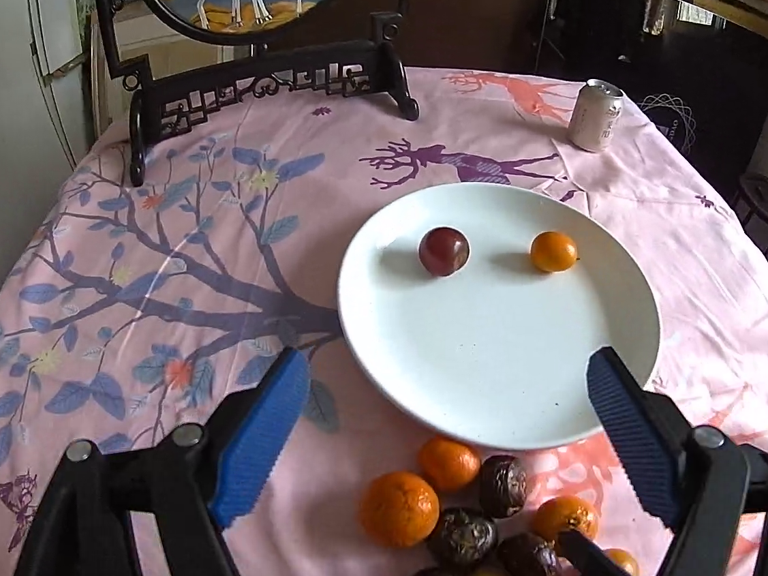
If this image were a map with north pointing down, which of the small orange fruit at (x=398, y=508) or the dark cherry at (x=444, y=247) would lie further north?
the small orange fruit
Sliding a ruler held flat across the picture from its bottom edge upward, which of the small orange fruit at (x=398, y=508) or the dark cherry at (x=444, y=247) does the ruler reach first?
the small orange fruit
